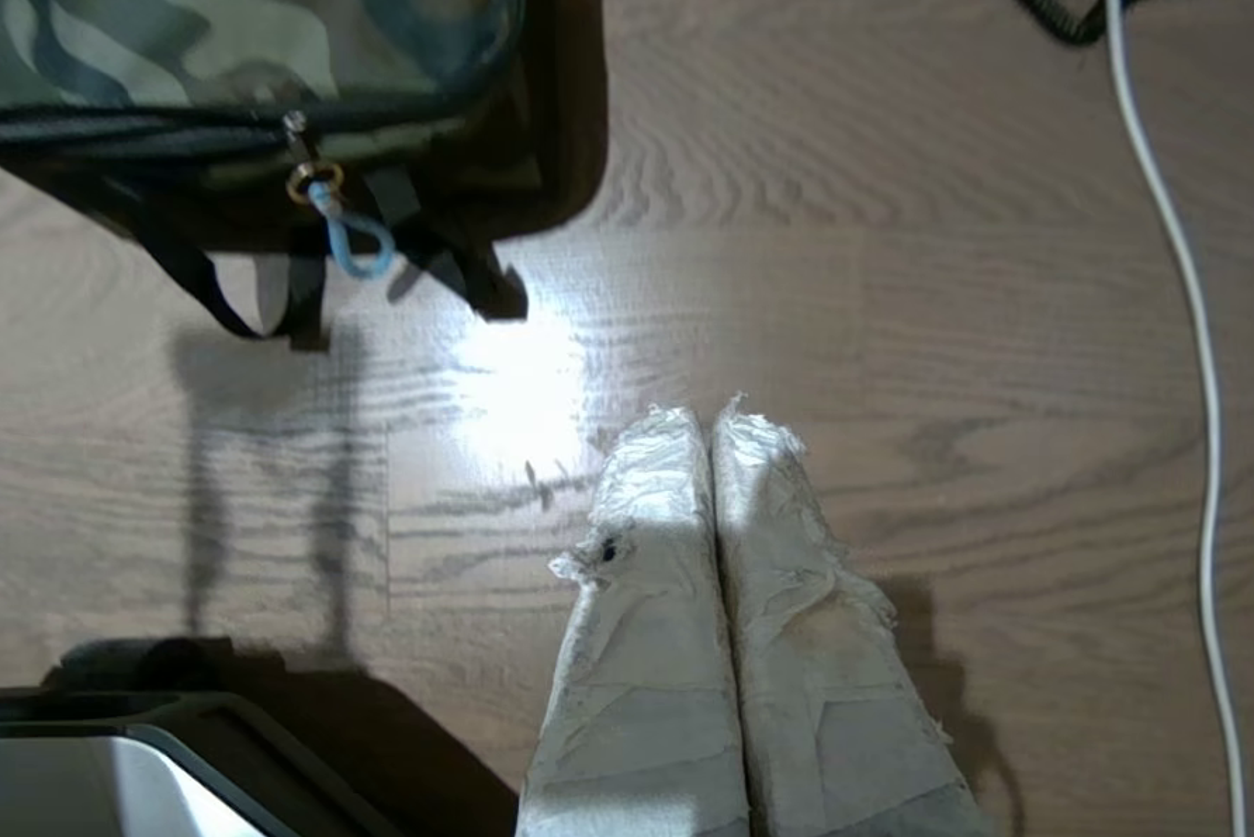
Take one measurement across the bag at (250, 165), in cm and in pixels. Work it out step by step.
Physical span ≈ 34.9 cm
Endpoints: (0, 165), (600, 165)
Apparent span = 600 - 0 = 600 px
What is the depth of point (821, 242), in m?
0.610
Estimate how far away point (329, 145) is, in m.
0.460
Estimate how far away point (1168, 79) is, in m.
0.598
